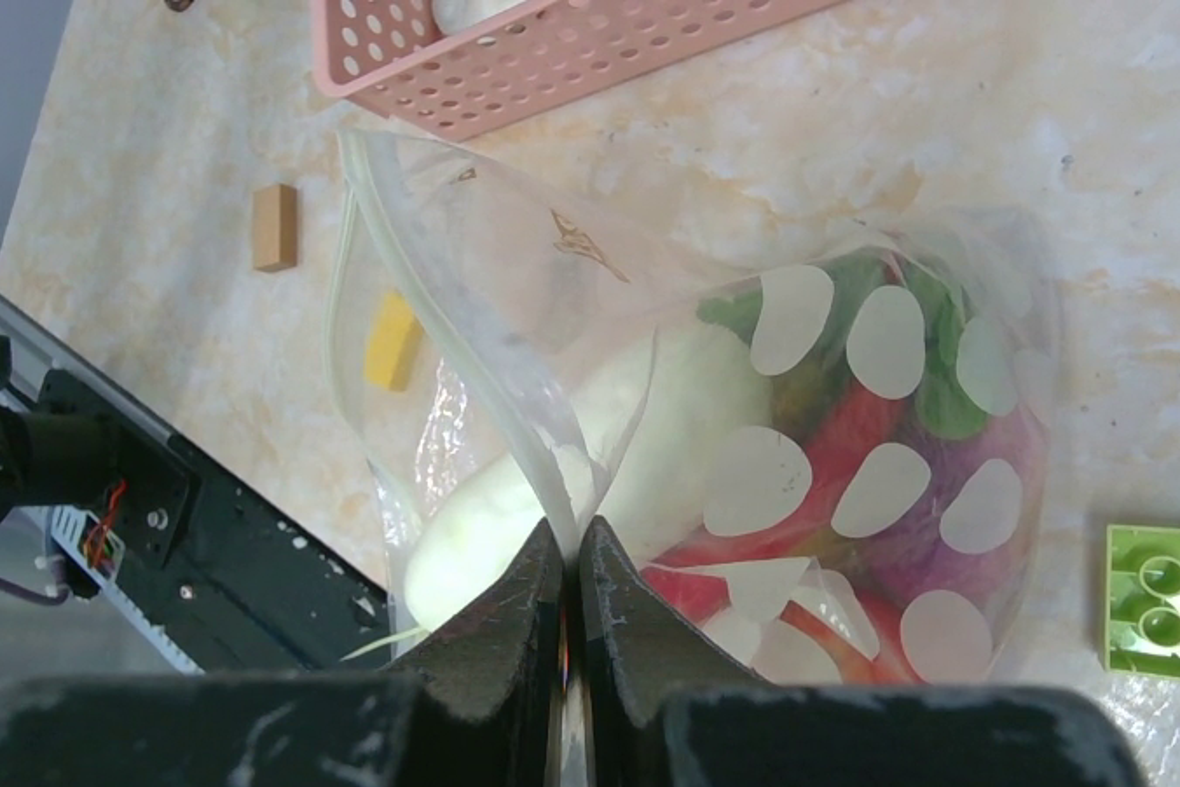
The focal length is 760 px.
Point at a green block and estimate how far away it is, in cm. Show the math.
Position in the image: (1166, 627)
Edge pixels: (1164, 676), (1170, 529)
Size in pixels = √((1170 − 1164)² + (676 − 529)²) = 147 px
True size ≈ 4.6 cm
Depth = focal length × true size / size in pixels = 760 × 4.6 / 147 = 23.8 cm
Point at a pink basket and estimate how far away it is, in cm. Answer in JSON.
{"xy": [554, 51], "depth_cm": 32.2}
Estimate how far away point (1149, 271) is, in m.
0.261
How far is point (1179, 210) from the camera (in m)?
0.258
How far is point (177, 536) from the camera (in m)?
0.492
